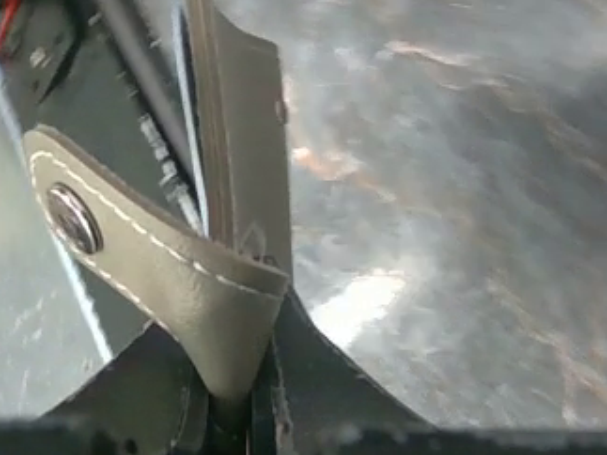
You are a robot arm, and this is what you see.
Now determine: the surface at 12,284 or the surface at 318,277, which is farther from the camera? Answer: The surface at 12,284 is more distant.
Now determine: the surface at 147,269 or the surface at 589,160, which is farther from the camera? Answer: The surface at 589,160 is more distant.
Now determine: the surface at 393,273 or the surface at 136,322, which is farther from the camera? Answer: The surface at 136,322 is more distant.
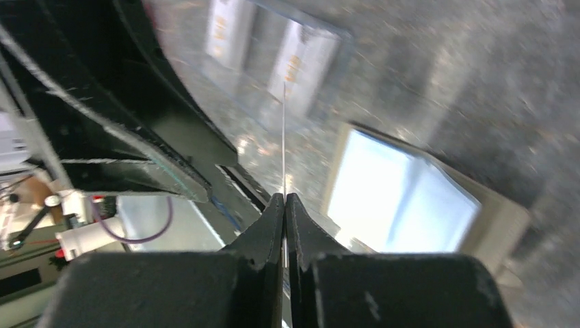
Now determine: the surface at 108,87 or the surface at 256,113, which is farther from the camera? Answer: The surface at 256,113 is more distant.
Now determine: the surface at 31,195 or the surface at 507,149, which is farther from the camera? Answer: The surface at 31,195 is more distant.
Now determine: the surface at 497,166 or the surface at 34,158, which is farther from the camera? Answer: The surface at 497,166 is more distant.
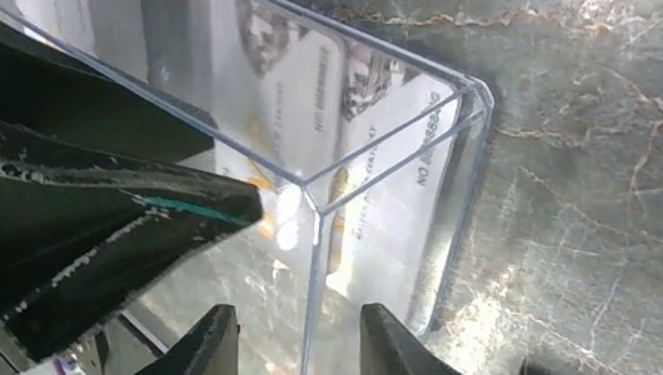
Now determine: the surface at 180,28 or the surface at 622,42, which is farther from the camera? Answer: The surface at 180,28 is more distant.
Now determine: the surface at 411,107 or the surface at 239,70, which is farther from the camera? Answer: The surface at 239,70 is more distant.
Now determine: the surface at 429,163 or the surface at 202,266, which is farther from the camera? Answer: The surface at 202,266 is more distant.
